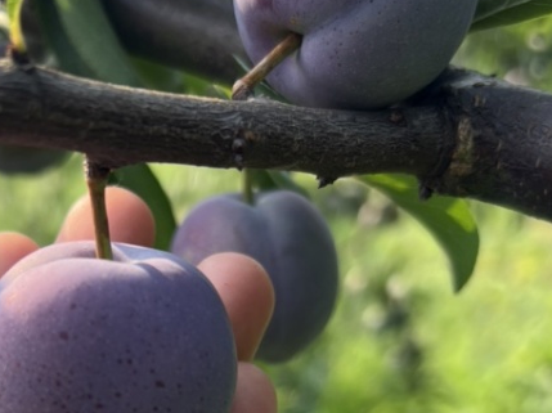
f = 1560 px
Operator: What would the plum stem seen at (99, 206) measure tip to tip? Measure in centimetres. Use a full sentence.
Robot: In the real world, the longest dimension of the plum stem seen at (99, 206) is about 1.6 centimetres.
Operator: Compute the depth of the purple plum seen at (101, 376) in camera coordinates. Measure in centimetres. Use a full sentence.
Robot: The purple plum seen at (101, 376) has a depth from the camera of 25.3 centimetres.
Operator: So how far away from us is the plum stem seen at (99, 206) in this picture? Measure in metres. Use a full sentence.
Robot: The camera is separated from the plum stem seen at (99, 206) by 0.249 metres.
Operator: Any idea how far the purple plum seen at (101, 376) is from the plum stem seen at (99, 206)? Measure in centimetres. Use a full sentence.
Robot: The estimated distance from the plum stem seen at (99, 206) to the purple plum seen at (101, 376) is 2.7 centimetres.
